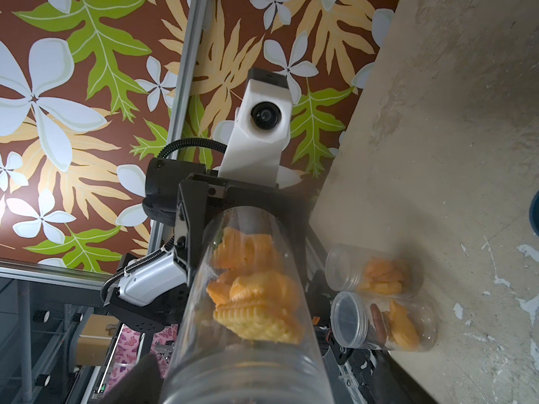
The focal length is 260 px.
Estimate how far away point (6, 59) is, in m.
0.523
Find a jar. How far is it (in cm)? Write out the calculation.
Pixel: (376, 322)
Edge pixels: (330, 318), (436, 326)
Apparent span = √((436 - 330)² + (326 - 318)²) = 106 px
Real span ≈ 14.1 cm
Depth = focal length × real span / apparent span = 260 × 14.1 / 106 = 34.6 cm
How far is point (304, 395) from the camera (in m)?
0.083
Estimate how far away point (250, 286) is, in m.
0.116
